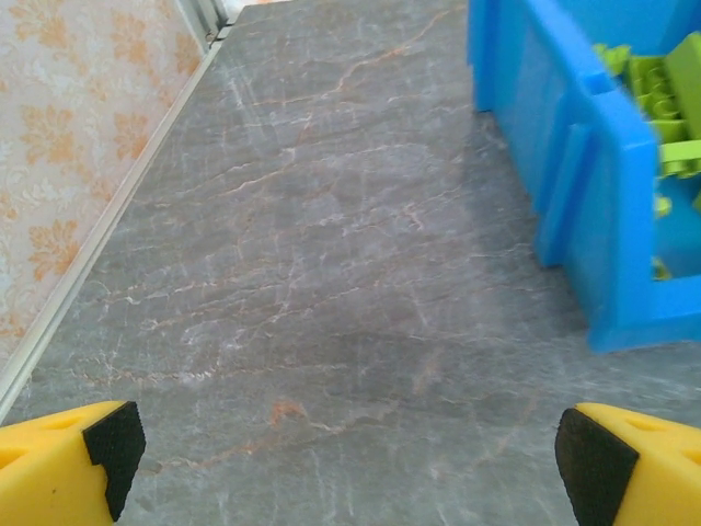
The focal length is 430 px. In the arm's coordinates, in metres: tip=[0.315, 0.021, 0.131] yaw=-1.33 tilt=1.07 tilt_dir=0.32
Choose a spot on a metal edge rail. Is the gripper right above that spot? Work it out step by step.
Metal edge rail: at (91, 248)
Where the gripper would land: (395, 495)
Offset right in the picture ≈ -0.215 m
Offset up in the picture ≈ 0.168 m
Picture right, in the arm's axes = (cos(yaw), sin(yaw)) = (cos(-1.33), sin(-1.33)) = (0.238, -0.971)
Picture up, in the arm's axes = (-sin(yaw), cos(yaw)) = (0.971, 0.238)
Move = offset right * picture right + offset up * picture up = -0.215 * (0.238, -0.971) + 0.168 * (0.971, 0.238) = (0.112, 0.249) m
New position = tip + move = (0.315, 0.021) + (0.112, 0.249) = (0.427, 0.270) m
Distance to move = sqrt(0.112^2 + 0.249^2) = 0.273 m
Lined up (within 0.02 m)? 0.273 >= 0.02, so no
